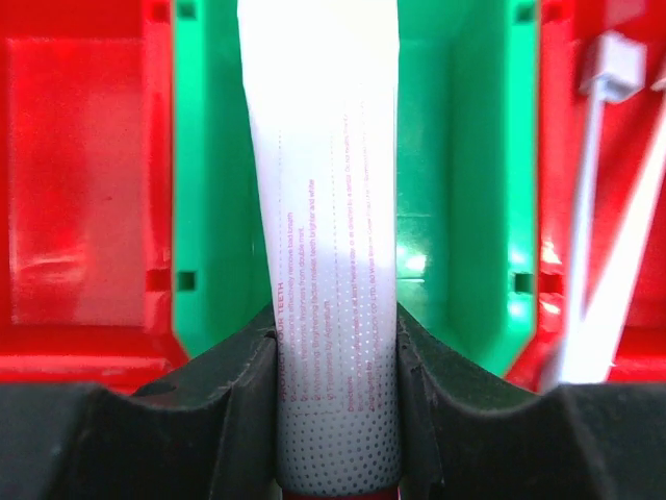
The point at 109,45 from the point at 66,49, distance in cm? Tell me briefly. Approximately 2.2 cm.
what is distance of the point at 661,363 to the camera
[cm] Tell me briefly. It's 18.1 cm away.
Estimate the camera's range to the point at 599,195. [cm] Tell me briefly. The depth is 21.4 cm.
